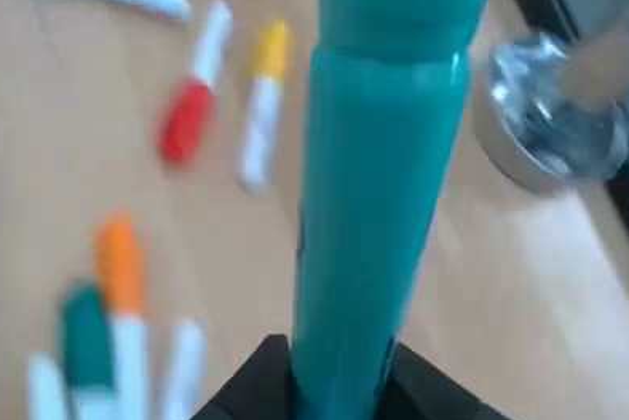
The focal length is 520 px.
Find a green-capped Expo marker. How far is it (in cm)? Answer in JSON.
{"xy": [83, 313], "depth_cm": 17.1}
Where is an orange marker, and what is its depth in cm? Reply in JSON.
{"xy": [118, 256], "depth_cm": 18.2}
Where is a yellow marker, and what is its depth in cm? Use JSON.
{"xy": [275, 40], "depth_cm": 24.4}
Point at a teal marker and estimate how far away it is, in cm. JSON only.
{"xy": [388, 71], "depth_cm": 5.0}
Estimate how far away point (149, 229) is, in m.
0.201
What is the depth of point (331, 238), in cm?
6.4
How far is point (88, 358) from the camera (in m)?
0.167
